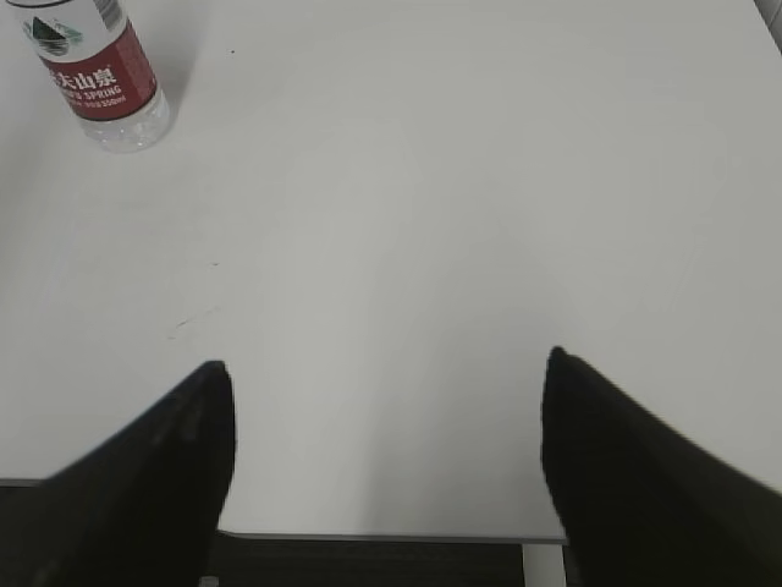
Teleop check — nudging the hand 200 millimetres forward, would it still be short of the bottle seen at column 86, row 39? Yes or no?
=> Yes.
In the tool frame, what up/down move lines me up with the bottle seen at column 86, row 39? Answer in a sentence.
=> You'd move 49 millimetres up.
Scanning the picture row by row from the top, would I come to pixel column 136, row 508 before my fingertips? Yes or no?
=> No.
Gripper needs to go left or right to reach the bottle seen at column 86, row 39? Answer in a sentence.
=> The bottle seen at column 86, row 39 lies to the gripper's left.
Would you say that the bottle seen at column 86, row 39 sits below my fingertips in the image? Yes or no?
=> No.
